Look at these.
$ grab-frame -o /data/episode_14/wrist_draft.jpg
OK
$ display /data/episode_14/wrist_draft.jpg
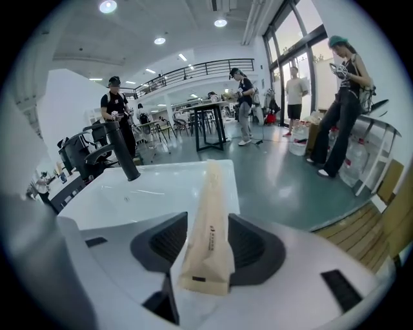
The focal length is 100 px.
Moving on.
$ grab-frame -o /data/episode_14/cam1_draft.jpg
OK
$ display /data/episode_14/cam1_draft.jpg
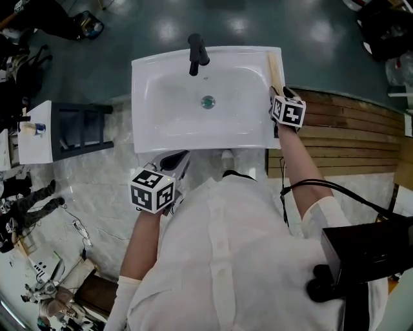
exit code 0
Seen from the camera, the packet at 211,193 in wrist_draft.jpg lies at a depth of 18.3 cm.
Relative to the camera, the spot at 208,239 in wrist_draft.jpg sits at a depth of 11.0 cm.
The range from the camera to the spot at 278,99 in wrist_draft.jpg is 297.6 cm.
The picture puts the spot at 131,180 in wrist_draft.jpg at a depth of 25.8 cm.
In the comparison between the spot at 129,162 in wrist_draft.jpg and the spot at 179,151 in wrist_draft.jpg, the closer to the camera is the spot at 129,162 in wrist_draft.jpg.
